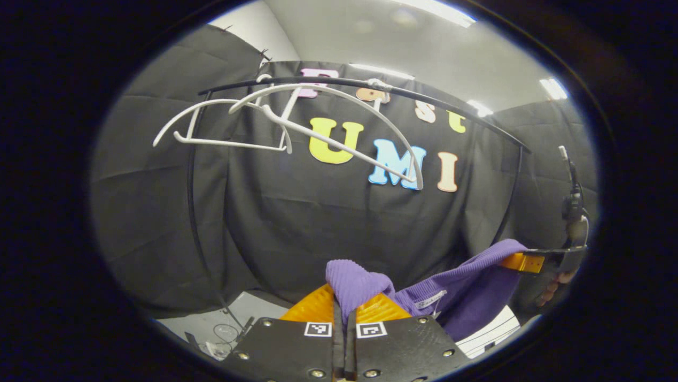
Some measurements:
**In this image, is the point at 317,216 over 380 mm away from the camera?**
Yes

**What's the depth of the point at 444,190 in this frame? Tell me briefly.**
The camera is 992 mm from the point at 444,190.

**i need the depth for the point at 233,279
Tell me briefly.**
843 mm or so.

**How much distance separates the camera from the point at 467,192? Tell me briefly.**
Around 967 mm.

